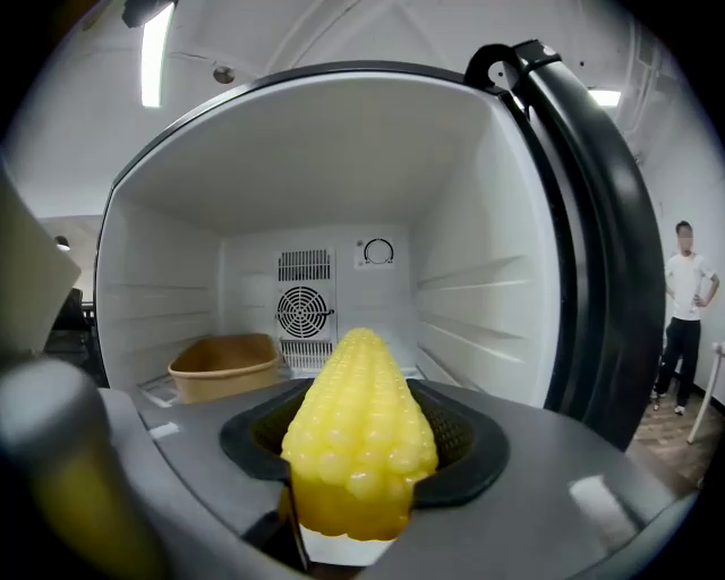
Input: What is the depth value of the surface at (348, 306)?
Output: About 27 cm from the camera.
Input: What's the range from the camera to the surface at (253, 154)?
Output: The camera is 11 cm from the surface at (253, 154).
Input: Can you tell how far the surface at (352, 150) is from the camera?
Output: It's 12 cm away.
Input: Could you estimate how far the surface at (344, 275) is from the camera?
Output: Roughly 27 cm from the viewpoint.
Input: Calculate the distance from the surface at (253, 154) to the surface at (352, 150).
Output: Around 9 cm.
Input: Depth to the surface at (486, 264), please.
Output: Approximately 10 cm.
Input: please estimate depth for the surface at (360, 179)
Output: It's about 16 cm away.
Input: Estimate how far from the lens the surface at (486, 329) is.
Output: Approximately 10 cm.
